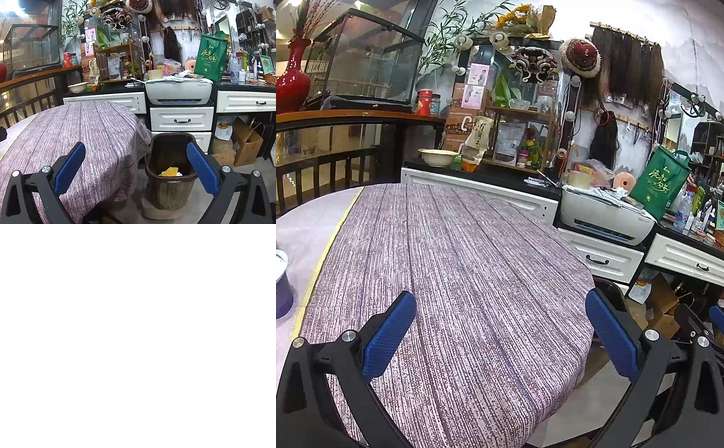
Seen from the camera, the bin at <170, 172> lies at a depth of 644 millimetres.
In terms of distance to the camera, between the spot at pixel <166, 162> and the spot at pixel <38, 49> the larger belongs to the spot at pixel <38, 49>.
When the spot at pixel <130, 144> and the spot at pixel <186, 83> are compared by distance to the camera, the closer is the spot at pixel <130, 144>.
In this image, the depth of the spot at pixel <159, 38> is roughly 995 millimetres.
